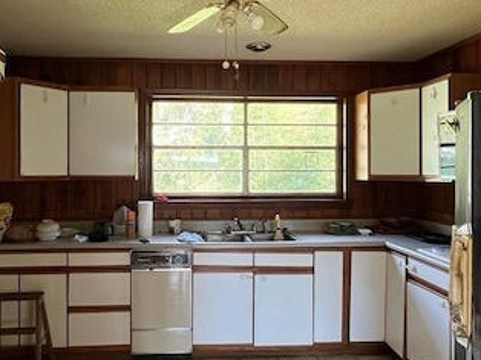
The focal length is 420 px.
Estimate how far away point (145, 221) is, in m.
3.408
